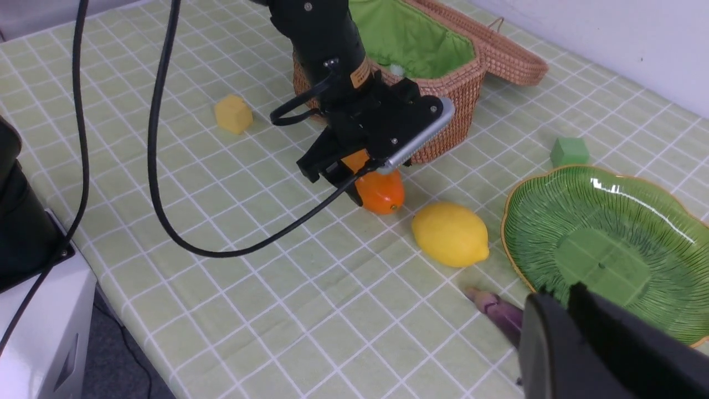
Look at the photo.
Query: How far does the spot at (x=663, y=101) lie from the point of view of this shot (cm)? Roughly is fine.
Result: 82 centimeters
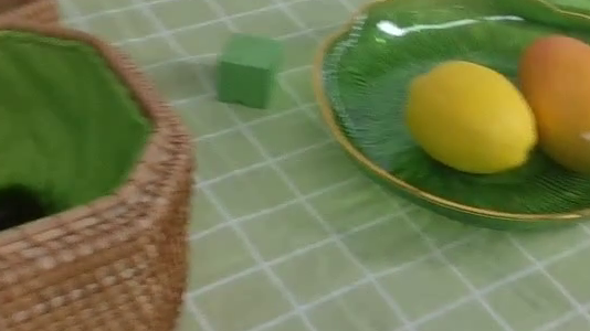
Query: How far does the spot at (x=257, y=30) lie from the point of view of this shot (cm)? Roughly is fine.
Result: 73 centimeters
